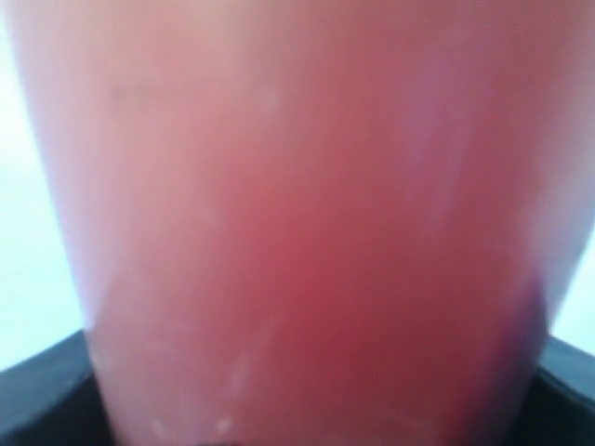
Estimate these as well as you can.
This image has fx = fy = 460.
Operator: Depth of the surface at (13, 125) from the viewer? Tell me briefly.
Robot: 0.289 m or so.
Operator: Depth of the surface at (18, 141) from the viewer? Tell me briefly.
Robot: Roughly 0.294 m from the viewpoint.
Operator: Depth of the surface at (40, 254) from the viewer? Tell me briefly.
Robot: About 0.327 m from the camera.
Operator: Along the viewing direction, how far away is the surface at (53, 320)? Tell me briefly.
Robot: About 0.350 m.
